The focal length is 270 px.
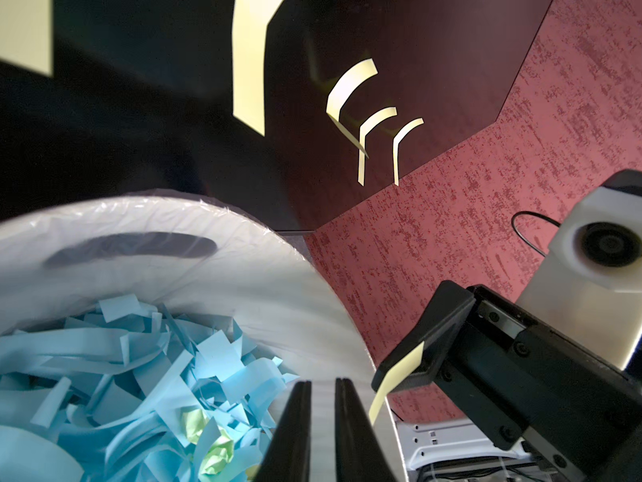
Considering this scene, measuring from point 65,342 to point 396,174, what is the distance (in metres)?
0.40

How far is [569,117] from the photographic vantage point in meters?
0.58

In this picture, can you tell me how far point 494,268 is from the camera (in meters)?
0.67

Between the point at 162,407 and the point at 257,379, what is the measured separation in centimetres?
7.2

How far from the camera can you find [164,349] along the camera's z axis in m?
0.18

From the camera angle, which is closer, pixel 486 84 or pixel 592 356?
pixel 592 356

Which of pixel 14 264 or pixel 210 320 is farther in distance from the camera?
pixel 210 320

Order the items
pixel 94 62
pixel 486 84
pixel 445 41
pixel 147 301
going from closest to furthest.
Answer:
pixel 94 62
pixel 445 41
pixel 147 301
pixel 486 84

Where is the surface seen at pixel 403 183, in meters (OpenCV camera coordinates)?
(0.235, -0.151, 0.760)

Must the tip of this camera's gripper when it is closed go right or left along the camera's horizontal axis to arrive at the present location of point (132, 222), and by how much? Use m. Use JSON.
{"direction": "left", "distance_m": 0.097}

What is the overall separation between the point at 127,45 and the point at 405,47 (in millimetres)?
149

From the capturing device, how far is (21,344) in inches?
5.56

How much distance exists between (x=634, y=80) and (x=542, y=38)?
0.19 metres

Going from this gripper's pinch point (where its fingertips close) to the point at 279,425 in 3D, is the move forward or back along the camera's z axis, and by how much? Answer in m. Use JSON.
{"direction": "back", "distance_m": 0.023}

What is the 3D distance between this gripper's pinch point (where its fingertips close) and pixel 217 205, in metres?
0.11

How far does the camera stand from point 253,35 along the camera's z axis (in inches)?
4.19

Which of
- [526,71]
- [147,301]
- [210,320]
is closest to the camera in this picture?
[147,301]

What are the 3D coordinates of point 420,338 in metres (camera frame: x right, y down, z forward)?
(0.054, 0.050, 0.147)

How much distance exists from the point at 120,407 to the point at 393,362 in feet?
0.49

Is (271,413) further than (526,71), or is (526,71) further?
(526,71)

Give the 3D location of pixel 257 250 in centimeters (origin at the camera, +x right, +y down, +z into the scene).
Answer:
(-4.6, 0.6, 19.5)

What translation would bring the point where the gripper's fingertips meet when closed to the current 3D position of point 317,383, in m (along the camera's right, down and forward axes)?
(-0.004, 0.064, 0.136)

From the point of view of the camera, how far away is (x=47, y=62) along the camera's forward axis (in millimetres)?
62

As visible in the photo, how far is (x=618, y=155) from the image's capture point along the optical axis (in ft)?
1.81

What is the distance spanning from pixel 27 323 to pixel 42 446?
0.07m

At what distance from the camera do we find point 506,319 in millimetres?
163

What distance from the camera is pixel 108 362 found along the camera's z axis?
0.535 feet
